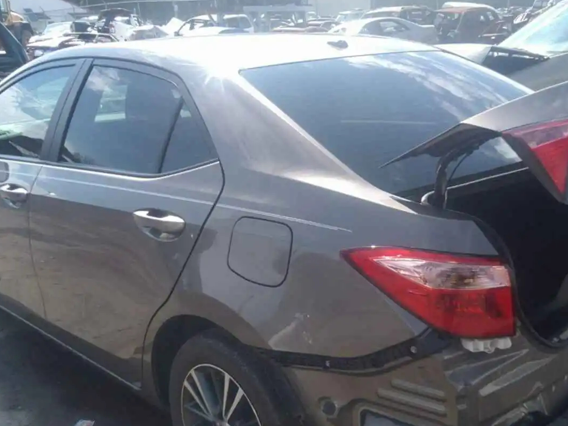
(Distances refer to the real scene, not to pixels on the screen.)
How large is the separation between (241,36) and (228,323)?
1.53 m

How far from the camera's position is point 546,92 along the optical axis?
216 centimetres

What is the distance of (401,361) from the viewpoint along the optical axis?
6.89ft

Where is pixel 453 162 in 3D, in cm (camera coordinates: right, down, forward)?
(57, -17, 258)

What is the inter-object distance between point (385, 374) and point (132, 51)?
1896 millimetres

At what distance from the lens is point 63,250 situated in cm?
336

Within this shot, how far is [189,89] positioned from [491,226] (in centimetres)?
123

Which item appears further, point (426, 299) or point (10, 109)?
point (10, 109)

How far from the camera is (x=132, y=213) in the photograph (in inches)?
115

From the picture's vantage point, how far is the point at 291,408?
2458mm

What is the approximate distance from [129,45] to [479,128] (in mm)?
1865

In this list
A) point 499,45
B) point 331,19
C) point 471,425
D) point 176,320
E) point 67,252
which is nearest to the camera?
point 471,425

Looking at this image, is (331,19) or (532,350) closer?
(532,350)

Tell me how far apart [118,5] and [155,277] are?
38.1 m

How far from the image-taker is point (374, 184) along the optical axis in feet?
7.78

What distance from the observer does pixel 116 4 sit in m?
39.6

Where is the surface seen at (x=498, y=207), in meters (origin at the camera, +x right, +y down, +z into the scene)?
(0.77, -0.02, 2.70)

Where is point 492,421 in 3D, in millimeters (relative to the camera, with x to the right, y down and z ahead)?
(585, 584, 2087)

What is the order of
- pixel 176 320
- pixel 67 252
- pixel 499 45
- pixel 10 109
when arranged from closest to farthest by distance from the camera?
1. pixel 176 320
2. pixel 67 252
3. pixel 10 109
4. pixel 499 45

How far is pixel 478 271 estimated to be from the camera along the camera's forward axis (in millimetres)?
2083

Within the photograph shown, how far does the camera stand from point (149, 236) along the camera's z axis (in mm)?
2846

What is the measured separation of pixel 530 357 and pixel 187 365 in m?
1.26

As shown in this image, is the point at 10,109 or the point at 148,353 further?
the point at 10,109
